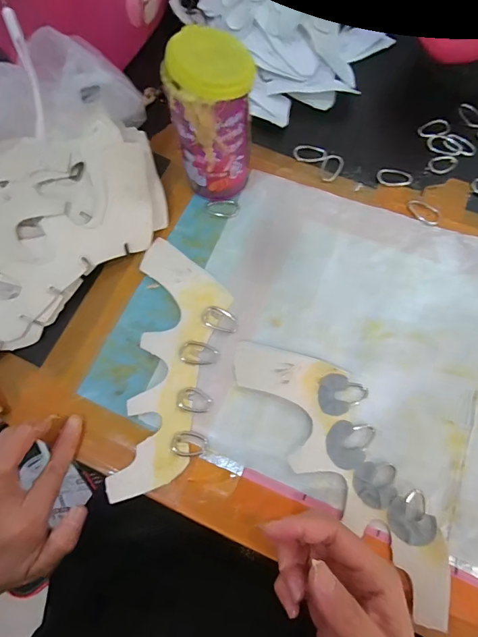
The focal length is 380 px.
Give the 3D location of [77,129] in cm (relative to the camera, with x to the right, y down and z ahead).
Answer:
(-14.7, -17.3, 34.8)

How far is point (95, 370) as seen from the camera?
336mm

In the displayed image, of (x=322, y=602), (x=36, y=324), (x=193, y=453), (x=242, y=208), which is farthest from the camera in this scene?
(x=242, y=208)

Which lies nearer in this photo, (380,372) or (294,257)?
(380,372)

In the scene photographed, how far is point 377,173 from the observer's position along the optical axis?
39.1 cm

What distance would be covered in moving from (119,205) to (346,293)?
223mm

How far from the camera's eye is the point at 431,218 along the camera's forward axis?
37.2cm

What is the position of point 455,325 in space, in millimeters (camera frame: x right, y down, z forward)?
(187, 6, 329)

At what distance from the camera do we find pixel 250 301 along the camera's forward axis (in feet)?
1.151

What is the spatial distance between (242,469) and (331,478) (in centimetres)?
6.9

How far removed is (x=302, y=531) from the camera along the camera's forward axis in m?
0.236

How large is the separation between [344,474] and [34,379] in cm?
27.5

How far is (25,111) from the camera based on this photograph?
34.6 centimetres

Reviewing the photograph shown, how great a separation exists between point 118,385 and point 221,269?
141 millimetres

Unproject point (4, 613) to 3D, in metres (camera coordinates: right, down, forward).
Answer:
(-0.268, 0.336, 0.434)

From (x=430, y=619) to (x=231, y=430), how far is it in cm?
18.8

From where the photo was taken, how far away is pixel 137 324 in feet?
1.141

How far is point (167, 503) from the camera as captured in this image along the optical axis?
29.9cm

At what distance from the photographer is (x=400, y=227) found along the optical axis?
0.368 meters

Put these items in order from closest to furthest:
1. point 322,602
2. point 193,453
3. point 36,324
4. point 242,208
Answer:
1. point 322,602
2. point 193,453
3. point 36,324
4. point 242,208

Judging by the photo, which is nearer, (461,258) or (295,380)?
(295,380)

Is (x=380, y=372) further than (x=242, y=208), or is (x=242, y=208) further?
(x=242, y=208)

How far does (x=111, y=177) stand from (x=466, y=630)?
0.448 m
